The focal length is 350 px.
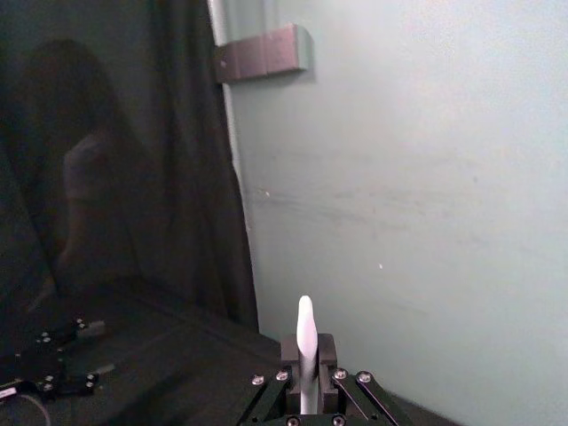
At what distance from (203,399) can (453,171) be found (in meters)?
0.570

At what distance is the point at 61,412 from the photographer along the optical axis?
1.644ft

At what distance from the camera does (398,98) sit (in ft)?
2.200

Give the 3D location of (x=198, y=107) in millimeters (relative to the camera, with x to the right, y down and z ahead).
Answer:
(-222, -277, 911)

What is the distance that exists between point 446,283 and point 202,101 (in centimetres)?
72.4

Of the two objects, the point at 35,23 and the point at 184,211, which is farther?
the point at 184,211

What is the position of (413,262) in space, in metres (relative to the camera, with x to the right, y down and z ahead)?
(0.275, 0.103, 0.739)

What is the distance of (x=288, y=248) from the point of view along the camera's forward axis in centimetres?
95.6

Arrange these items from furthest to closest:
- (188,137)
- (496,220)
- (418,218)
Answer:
(188,137), (418,218), (496,220)

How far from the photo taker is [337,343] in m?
0.935

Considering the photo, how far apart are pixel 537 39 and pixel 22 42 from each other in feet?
3.052

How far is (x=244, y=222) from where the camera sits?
3.299 ft

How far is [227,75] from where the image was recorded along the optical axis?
2.885ft

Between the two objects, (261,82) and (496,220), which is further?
(261,82)

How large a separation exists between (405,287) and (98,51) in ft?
2.846

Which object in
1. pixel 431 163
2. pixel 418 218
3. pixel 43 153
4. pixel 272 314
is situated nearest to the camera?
pixel 431 163

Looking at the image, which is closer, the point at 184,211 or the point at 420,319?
the point at 420,319

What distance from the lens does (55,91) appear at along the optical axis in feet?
2.468

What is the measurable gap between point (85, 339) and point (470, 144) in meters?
0.802

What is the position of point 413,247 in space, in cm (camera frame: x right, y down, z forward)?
(27.1, 7.0, 73.0)

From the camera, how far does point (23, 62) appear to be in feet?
2.321

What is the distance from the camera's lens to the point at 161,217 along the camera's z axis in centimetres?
94.4

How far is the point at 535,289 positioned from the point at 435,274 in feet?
0.556
